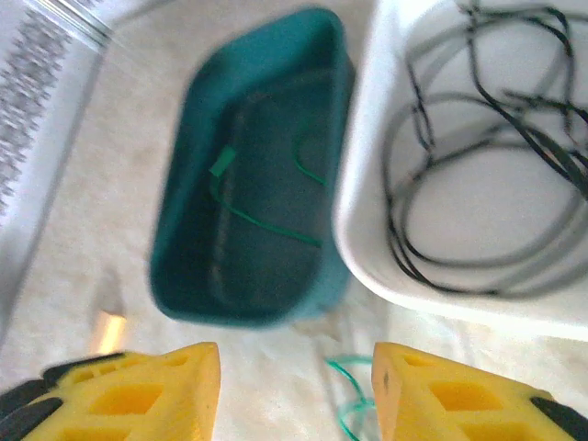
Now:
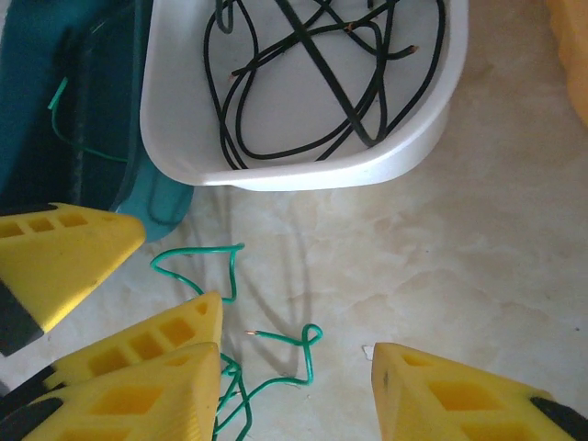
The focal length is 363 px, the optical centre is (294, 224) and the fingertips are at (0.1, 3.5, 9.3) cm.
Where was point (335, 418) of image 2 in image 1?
out of view
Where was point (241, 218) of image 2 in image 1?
[400, 315]
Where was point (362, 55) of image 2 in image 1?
[553, 178]
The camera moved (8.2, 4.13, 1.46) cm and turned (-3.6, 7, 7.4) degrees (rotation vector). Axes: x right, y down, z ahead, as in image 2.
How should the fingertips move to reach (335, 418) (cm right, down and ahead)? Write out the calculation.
Match in image 1: out of view, so can't triangulate
Depth by eye ≈ 18.8 cm
Right of the camera ≈ 2.2 cm
Down from the camera ≈ 10.2 cm
Offset = (right, down, depth) - fingertips = (2.2, 10.2, 18.8) - (0.1, 3.5, 9.3) = (2.1, 6.7, 9.5) cm
If I closed now, would that point be between the fingertips? no
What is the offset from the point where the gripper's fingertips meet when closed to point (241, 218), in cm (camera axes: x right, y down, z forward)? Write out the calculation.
Match in image 1: (400, 315)
Lens distortion: small
With the camera's turn undone = (400, 315) rotated by (3.6, -7, -7.4) degrees = (361, 278)
Disparity in x = 361 - 241 = 120 px
Pixels from centre = 361 - 294 = 67 px
Depth = (focal length · move right - pixels from centre · move ahead) / disparity = (363 · 8.2 - 67 · 1.46) / 120 = (2976.6 - 97.82) / 120 = 2878.78 / 120 = 24.0 cm
Right of the camera = (x - centre x) · depth / focal length = (241 - 294) · 24.0 / 363 = -3.5 cm
Down from the camera = (y - centre y) · depth / focal length = (218 - 224) · 24.0 / 363 = -0.4 cm
Offset = (right, down, depth) - fingertips = (-3.5, -0.4, 24.0) - (0.1, 3.5, 9.3) = (-3.6, -3.9, 14.7) cm
If I closed now, would that point be between the fingertips? no
